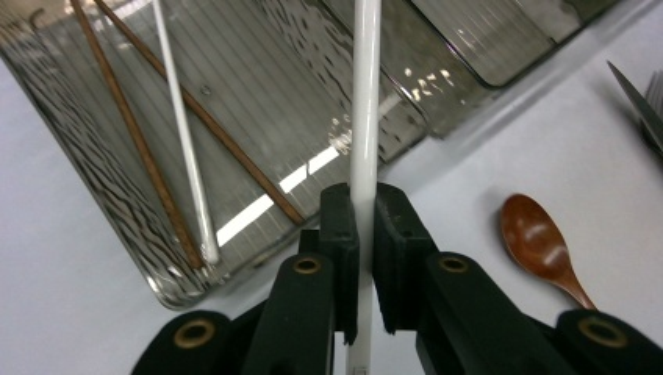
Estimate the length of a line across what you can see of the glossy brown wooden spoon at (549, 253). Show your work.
Actual span ≈ 3.6 cm
Opposite edges: (522, 267), (567, 245)
Apparent span = √((567 − 522)² + (267 − 245)²) = 50 px
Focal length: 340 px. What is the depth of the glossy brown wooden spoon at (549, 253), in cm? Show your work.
Distance from the camera = focal length × actual span / apparent span = 340 × 3.6 / 50 = 24.5 cm
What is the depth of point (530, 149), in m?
0.267
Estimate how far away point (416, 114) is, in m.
0.180
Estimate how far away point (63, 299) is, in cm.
20.8
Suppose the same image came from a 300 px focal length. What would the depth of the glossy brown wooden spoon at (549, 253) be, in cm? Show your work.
Distance from the camera = focal length × actual span / apparent span = 300 × 3.6 / 50 = 21.6 cm
